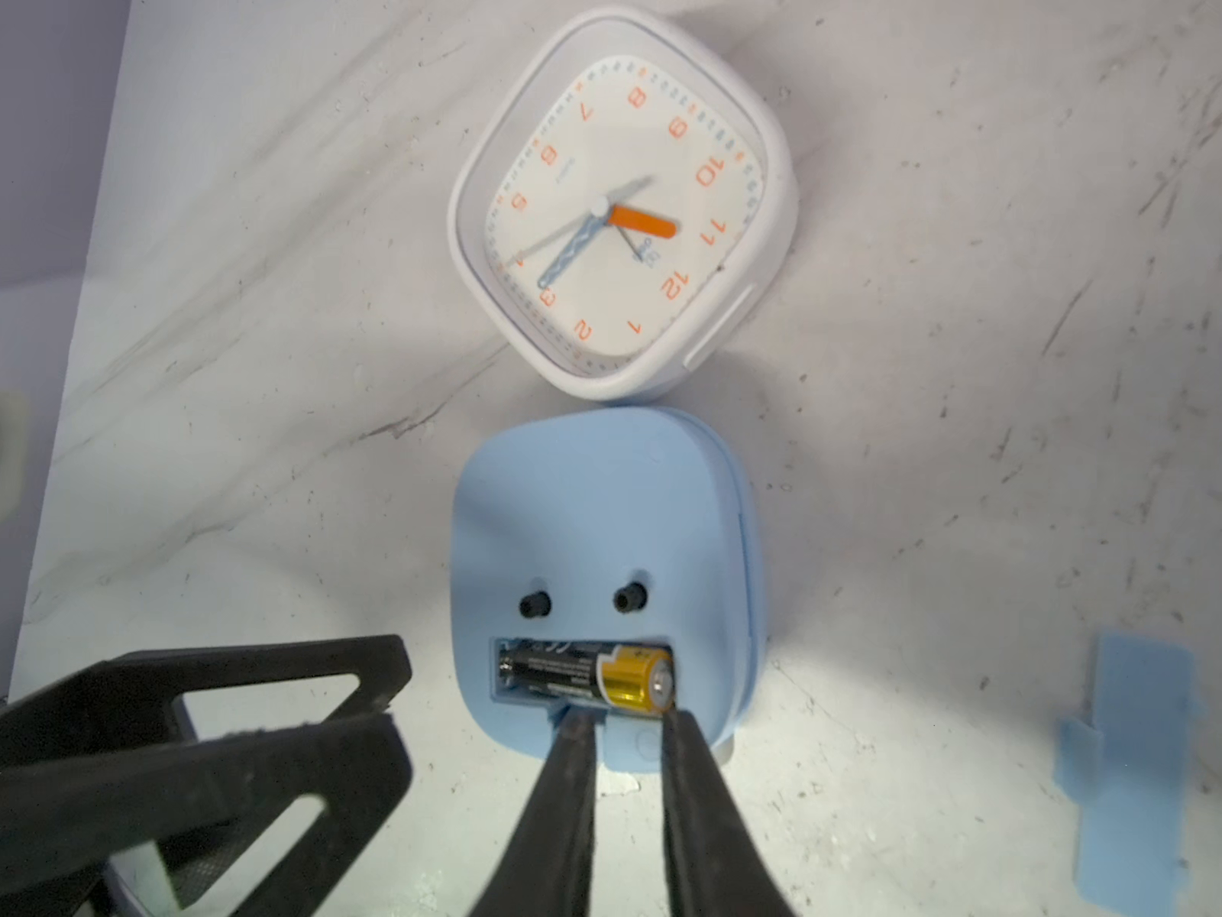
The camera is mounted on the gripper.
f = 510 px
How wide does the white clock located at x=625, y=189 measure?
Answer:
about 9.4 centimetres
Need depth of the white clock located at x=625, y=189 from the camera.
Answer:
about 15.2 centimetres
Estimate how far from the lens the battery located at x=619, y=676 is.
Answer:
about 12.5 centimetres
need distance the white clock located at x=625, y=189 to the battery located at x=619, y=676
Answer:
about 12.6 centimetres
